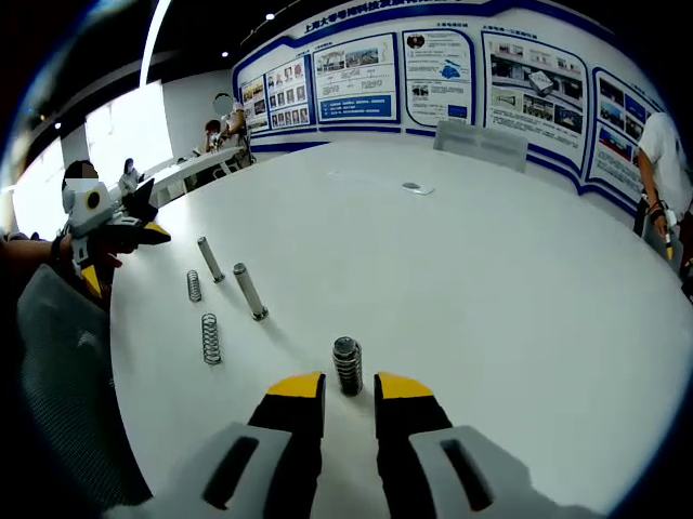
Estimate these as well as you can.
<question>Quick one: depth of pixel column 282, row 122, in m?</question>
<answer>2.850</answer>
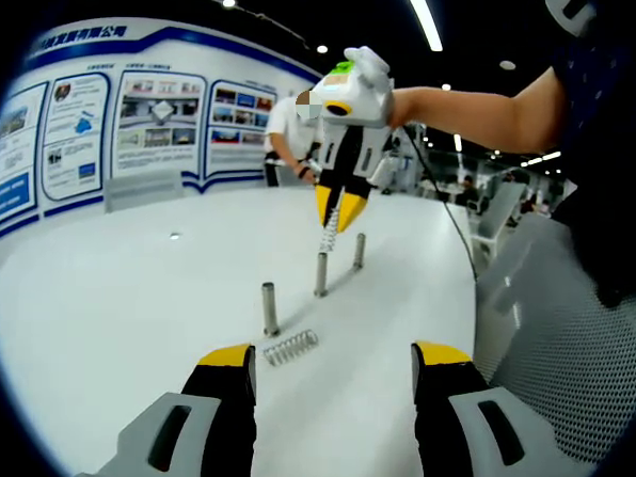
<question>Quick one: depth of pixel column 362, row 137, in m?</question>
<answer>0.237</answer>
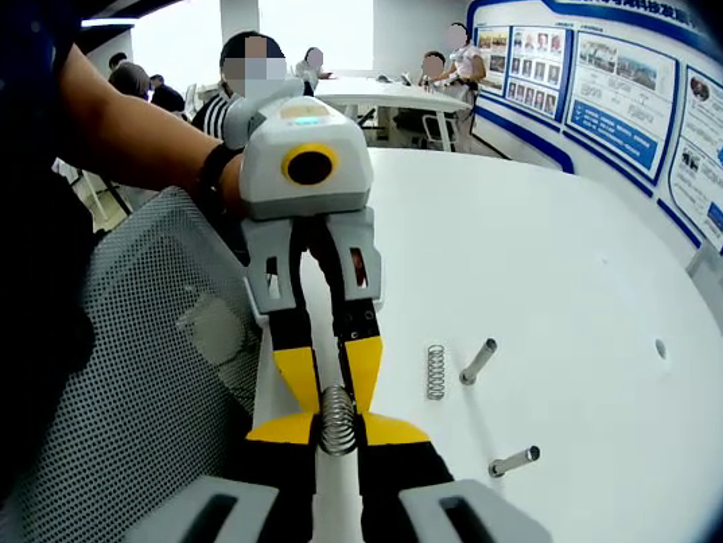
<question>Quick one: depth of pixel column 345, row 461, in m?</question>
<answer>0.184</answer>
